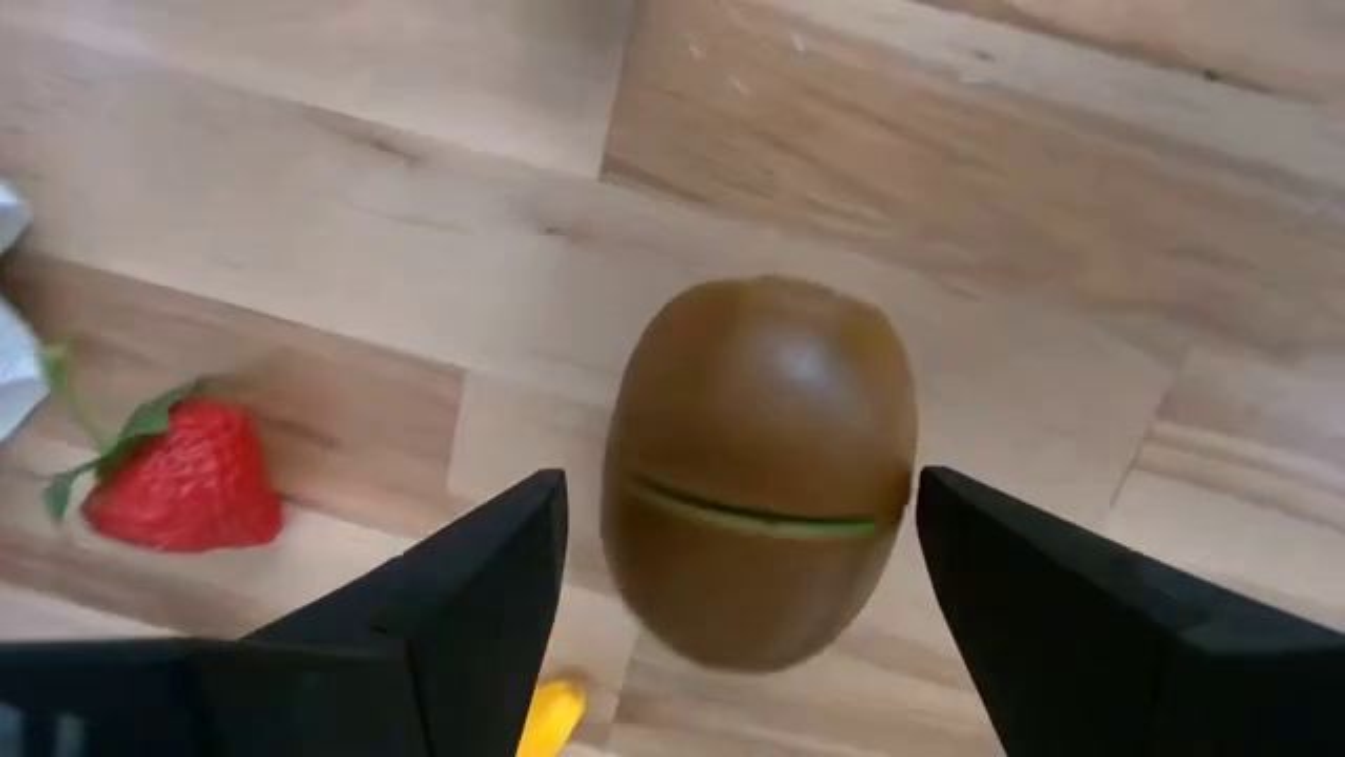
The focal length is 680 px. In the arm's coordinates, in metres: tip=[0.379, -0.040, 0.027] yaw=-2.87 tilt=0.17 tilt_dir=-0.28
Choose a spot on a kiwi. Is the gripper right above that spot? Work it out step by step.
Kiwi: pixel (761, 467)
Going straight down, the gripper lands at: (751, 493)
Offset right in the image ~ 0.001 m
Offset up in the image ~ 0.009 m
Image right, in the arm's axes = (cos(yaw), sin(yaw)) = (cos(-2.87), sin(-2.87)) = (-0.963, -0.268)
Image up, in the arm's axes = (-sin(yaw), cos(yaw)) = (0.268, -0.963)
Move = offset right * image right + offset up * image up = 0.001 * (-0.963, -0.268) + 0.009 * (0.268, -0.963) = (0.001, -0.009) m
New position = tip + move = (0.379, -0.040) + (0.001, -0.009) = (0.380, -0.049) m
Distance to move = sqrt(0.001**2 + (-0.009)**2) = 0.009 m
Lined up (within 0.02 m)? 0.009 < 0.02, so yes
